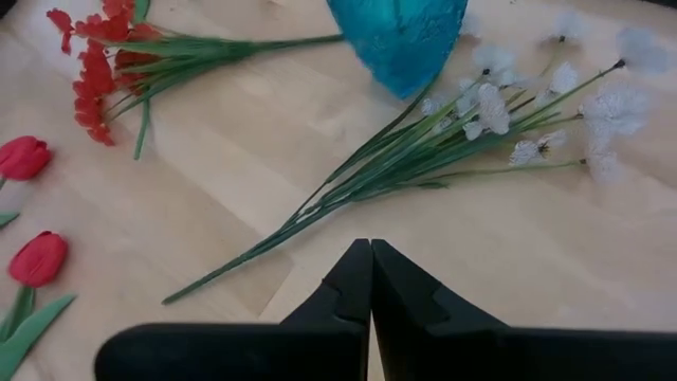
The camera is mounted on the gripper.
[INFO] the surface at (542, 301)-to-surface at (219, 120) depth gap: 10.7 centimetres
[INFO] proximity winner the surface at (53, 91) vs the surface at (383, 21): the surface at (383, 21)
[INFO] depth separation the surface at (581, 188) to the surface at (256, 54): 10.7 centimetres
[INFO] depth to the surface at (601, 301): 19.5 centimetres
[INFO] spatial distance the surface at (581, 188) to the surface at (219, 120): 28.7 centimetres
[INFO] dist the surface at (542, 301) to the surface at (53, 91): 51.5 centimetres
